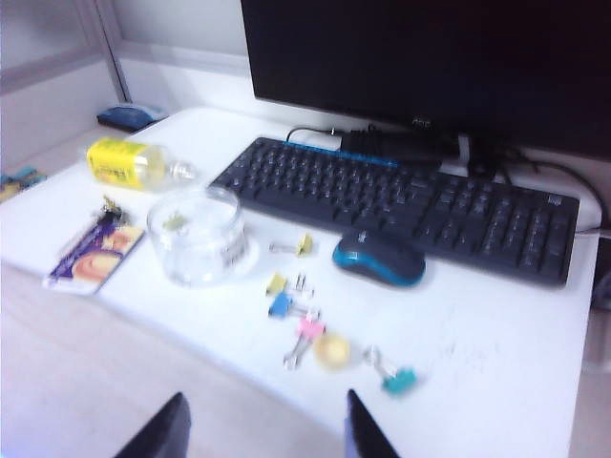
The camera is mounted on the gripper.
Input: Compute the offset of the pink clip from the fingertips (where they meet when closed) in the camera frame, x right, y down, z forward, in mm.
Output: (9, 56, 304)
Input: Relative to the point where the closed fingertips meet, find the position of the mouse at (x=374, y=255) along the camera axes x right, y down, z forward. Give the answer in mm.
Output: (73, -9, 343)
